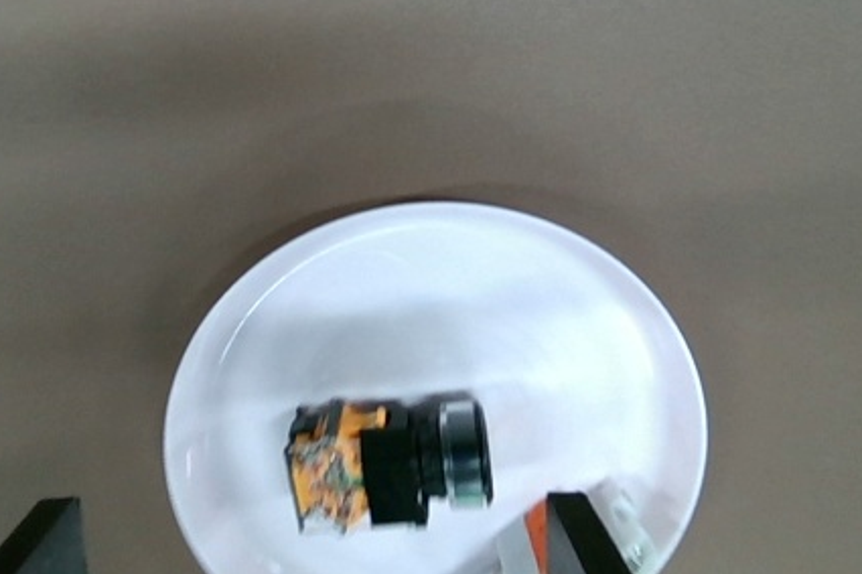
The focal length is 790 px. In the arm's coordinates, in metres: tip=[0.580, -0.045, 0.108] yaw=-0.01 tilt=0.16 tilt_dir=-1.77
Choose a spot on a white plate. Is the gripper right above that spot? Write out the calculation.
White plate: at (398, 301)
Where the gripper would land: (340, 309)
Gap right in the picture ≈ 0.020 m
Gap up in the picture ≈ 0.002 m
Picture right, in the arm's axes = (cos(yaw), sin(yaw)) = (cos(-0.01), sin(-0.01)) = (1.000, -0.010)
Picture up, in the arm's axes = (-sin(yaw), cos(yaw)) = (0.010, 1.000)
Move = gap right × picture right + gap up × picture up = 0.020 × (1.000, -0.010) + 0.002 × (0.010, 1.000) = (0.020, 0.002) m
Target = tip + move = (0.580, -0.045) + (0.020, 0.002) = (0.600, -0.043) m
Length of the move = √(0.020² + 0.002²) = 0.02010 m
Lined up (within 0.02 m)? 0.02010 ≥ 0.02, so no
